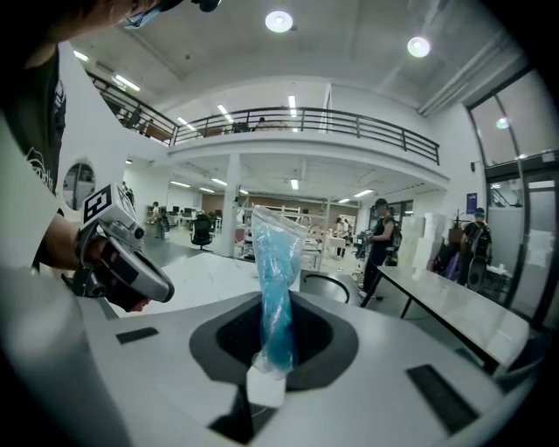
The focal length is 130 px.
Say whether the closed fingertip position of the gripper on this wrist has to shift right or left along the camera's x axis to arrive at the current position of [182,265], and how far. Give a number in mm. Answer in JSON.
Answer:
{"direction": "left", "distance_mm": 517}

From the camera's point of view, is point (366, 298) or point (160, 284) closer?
point (160, 284)

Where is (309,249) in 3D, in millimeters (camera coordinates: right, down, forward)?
(703, 506, 2923)

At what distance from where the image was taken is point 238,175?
2.743 metres

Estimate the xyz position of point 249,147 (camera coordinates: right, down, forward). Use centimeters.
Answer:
(-62.2, -171.0, 255.4)

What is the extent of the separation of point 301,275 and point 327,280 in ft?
1.618

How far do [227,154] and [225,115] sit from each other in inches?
54.52

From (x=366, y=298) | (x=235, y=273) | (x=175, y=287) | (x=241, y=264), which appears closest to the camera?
(x=175, y=287)

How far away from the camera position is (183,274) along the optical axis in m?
0.535

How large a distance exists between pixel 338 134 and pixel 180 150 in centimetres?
401.6

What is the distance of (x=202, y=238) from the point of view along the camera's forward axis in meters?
3.486

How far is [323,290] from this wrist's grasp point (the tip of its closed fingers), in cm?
215.4

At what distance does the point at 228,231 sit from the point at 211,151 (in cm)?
196.2

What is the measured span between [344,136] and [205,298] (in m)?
3.125

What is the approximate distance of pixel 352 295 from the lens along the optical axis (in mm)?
1725

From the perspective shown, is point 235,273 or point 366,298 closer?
point 235,273

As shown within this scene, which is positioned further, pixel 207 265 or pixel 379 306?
pixel 379 306

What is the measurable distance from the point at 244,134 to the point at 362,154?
2.498 meters

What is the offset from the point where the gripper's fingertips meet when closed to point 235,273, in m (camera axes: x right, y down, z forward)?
(-0.219, 0.194, 0.552)

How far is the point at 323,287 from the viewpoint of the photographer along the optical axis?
6.497 feet

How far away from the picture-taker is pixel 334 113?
242.5 centimetres

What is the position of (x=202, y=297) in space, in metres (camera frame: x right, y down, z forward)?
(-0.280, 0.259, 0.415)

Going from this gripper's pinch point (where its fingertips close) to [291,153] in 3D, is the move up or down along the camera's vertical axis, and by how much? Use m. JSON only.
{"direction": "up", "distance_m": 1.525}

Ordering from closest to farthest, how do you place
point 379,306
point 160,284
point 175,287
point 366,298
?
point 160,284 < point 175,287 < point 366,298 < point 379,306

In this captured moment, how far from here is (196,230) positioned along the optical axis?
3484mm

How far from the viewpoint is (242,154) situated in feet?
8.614

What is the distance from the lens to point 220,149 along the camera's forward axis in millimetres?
2661
